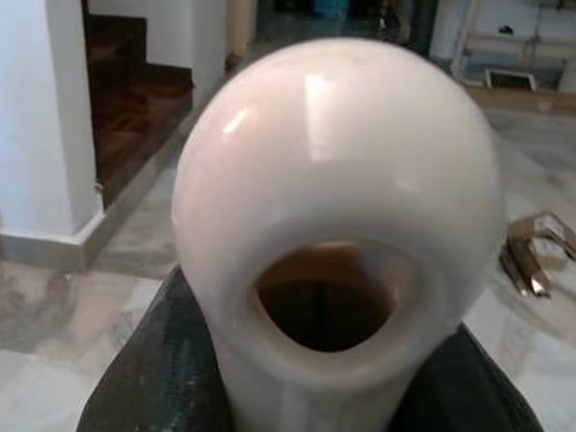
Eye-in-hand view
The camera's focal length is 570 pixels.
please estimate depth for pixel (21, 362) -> Approximately 1.068m.
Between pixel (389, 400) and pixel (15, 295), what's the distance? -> roughly 1.341m
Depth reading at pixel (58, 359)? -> 1.083m, roughly.
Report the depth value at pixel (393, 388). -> Roughly 0.061m from the viewpoint.
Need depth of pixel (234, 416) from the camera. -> Estimated at 0.065m.
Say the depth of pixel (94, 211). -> About 1.363m from the camera.
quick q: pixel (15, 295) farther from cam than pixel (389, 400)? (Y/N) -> Y
